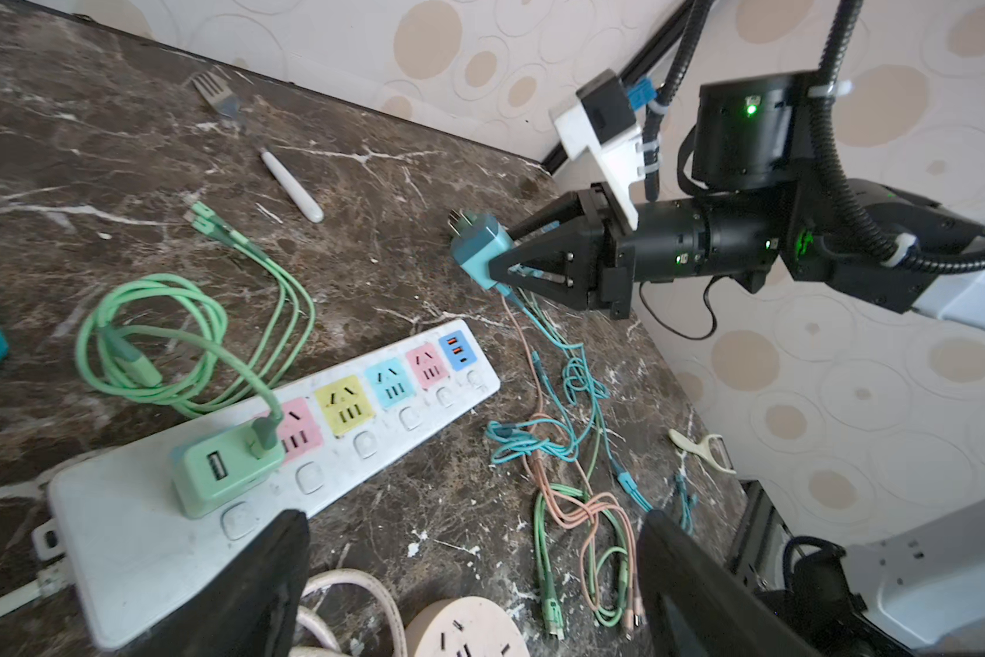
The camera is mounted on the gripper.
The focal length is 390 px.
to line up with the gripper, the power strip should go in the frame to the right.
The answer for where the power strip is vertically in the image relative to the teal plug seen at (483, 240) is down.
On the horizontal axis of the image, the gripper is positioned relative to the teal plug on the left.
